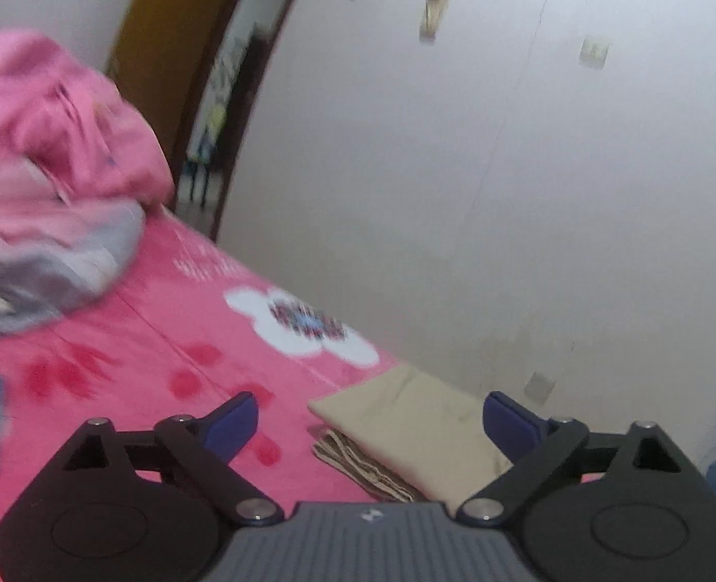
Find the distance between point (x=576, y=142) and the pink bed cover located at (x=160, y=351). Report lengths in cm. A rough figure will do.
118
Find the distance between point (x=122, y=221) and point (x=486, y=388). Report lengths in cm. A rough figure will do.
115
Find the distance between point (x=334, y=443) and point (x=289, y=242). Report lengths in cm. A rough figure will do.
140
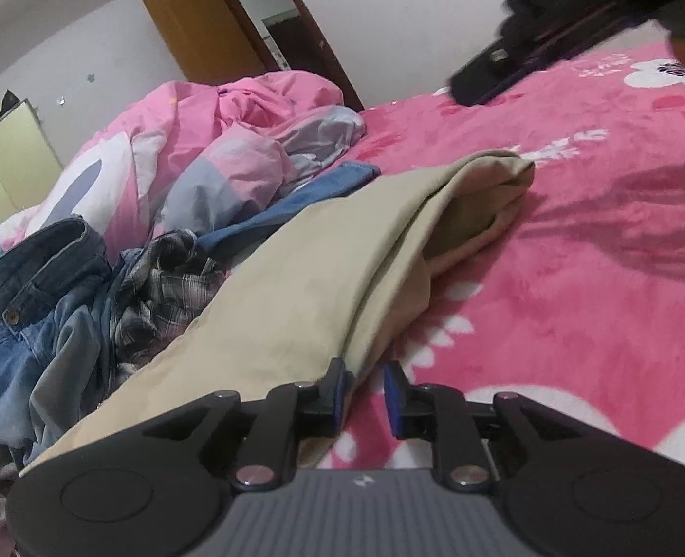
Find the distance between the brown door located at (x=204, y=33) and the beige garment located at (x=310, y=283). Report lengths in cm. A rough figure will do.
270
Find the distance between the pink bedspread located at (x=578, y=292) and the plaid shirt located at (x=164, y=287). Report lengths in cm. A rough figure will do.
38
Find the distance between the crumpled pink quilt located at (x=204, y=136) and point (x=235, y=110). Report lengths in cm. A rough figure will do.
20
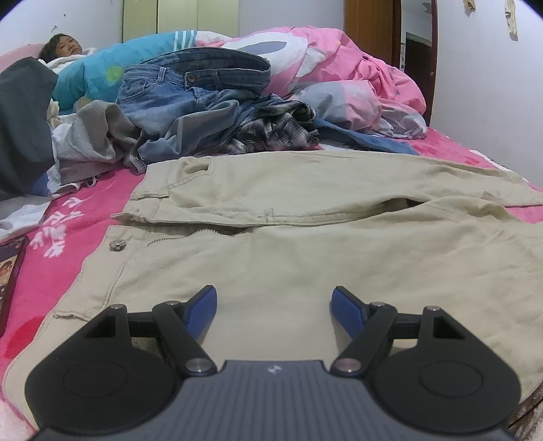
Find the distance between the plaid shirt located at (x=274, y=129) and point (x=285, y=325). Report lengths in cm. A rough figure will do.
42
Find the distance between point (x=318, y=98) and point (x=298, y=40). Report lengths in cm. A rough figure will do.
23
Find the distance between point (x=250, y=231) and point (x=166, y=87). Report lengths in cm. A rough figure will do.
42
